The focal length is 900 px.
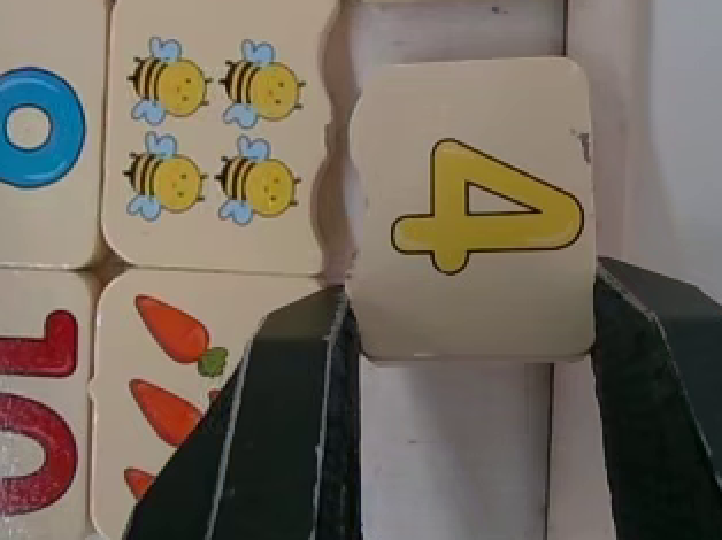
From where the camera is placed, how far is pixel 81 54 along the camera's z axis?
0.360 feet

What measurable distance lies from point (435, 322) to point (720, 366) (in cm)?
3.2

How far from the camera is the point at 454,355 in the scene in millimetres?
96

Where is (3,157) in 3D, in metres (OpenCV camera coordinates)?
(-0.044, -0.014, 0.111)

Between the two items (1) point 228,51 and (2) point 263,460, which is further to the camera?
(1) point 228,51

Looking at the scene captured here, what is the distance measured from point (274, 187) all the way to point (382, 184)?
0.01m

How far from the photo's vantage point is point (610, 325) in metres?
0.09

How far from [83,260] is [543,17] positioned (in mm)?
63

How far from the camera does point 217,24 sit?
108mm

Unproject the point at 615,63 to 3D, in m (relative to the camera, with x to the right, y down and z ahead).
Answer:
(0.030, -0.025, 0.105)

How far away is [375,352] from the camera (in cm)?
9.8

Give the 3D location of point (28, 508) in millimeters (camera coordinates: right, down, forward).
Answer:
(-42, 30, 114)

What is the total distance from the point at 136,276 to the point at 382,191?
33mm

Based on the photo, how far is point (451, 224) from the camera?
98 mm

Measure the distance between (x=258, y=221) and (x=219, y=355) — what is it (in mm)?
17

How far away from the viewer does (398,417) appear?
112mm

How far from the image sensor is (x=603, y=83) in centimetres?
10.5

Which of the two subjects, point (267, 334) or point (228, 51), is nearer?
point (267, 334)

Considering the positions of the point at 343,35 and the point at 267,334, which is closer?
the point at 267,334

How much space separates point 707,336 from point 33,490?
0.08 m

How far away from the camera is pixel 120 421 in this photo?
11.2 centimetres
